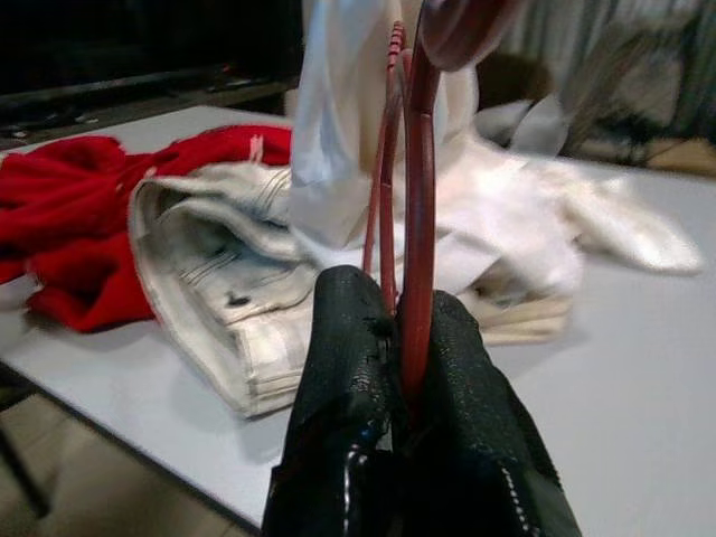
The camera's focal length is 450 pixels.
Of the two, the spot at (331, 123) and the spot at (512, 248), which one is farther back? Answer in JSON. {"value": "spot at (512, 248)"}
Tell me whether the spot at (416, 79) is closer to the camera than the spot at (113, 229). Answer in JSON. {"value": true}
Relative to the spot at (210, 507), how far back does the spot at (480, 271) sit? Use meters. Answer in JSON. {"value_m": 0.079}
Estimate depth: the spot at (333, 176). Use meters. Answer in JSON. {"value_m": 0.249}
